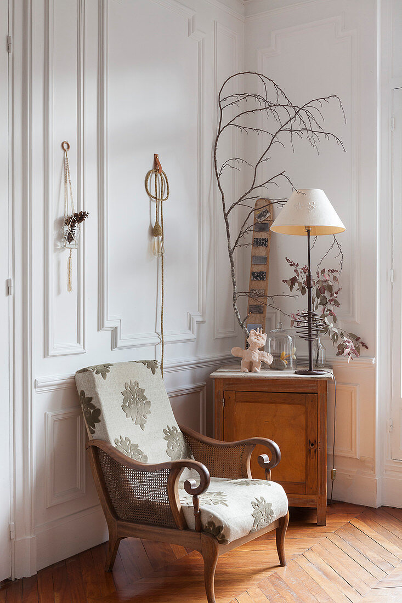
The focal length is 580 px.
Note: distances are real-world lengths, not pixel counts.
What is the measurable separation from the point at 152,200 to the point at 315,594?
211 cm

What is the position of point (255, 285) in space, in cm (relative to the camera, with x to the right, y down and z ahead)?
(36, -11, 386)

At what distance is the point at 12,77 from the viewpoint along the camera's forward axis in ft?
8.25

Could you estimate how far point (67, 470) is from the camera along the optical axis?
277 centimetres

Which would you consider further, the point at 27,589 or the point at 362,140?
the point at 362,140

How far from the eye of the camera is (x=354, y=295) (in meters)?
3.54

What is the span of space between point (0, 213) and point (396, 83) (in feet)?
8.05

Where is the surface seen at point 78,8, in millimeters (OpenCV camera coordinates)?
(-594, -1417, 2795)

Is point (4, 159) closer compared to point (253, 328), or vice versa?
point (4, 159)

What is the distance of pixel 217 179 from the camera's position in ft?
12.2

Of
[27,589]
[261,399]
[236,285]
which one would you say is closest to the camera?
[27,589]

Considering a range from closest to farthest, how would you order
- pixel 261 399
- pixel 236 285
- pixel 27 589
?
1. pixel 27 589
2. pixel 261 399
3. pixel 236 285

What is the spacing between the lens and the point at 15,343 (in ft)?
8.31

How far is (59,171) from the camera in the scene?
8.92 feet

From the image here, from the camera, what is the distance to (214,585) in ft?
8.25

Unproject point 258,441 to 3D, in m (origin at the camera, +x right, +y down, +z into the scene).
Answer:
(0.27, 0.65, 2.69)

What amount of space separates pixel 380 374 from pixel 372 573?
125cm

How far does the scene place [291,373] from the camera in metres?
3.27

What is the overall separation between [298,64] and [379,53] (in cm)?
53

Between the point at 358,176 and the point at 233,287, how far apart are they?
1044 millimetres

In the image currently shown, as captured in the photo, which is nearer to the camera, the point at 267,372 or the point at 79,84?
the point at 79,84

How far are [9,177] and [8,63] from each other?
0.49 metres

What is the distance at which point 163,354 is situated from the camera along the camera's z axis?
10.6 ft
